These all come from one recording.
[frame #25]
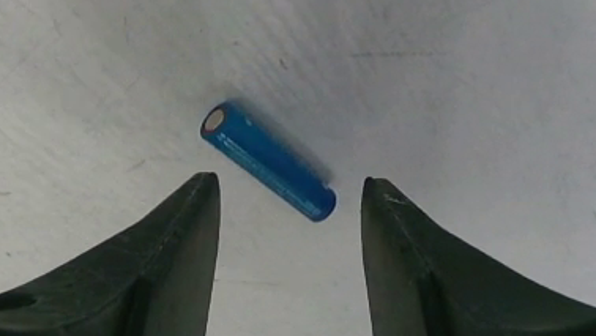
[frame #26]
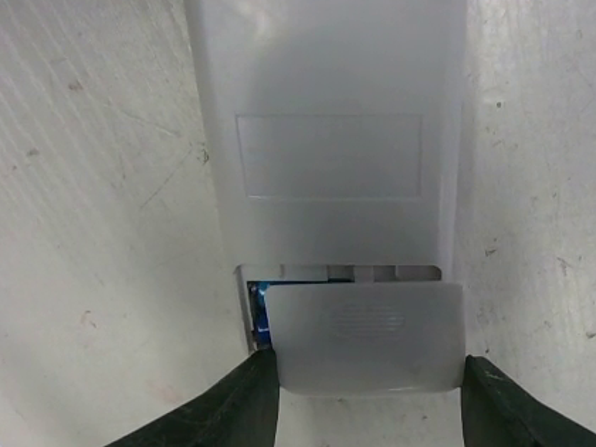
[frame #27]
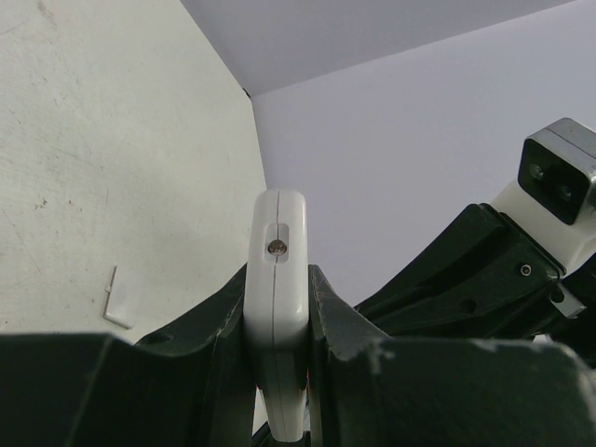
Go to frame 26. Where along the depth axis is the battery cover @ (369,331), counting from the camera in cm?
13.8 cm or so.

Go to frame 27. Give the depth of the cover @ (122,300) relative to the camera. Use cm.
Approximately 31.6 cm.

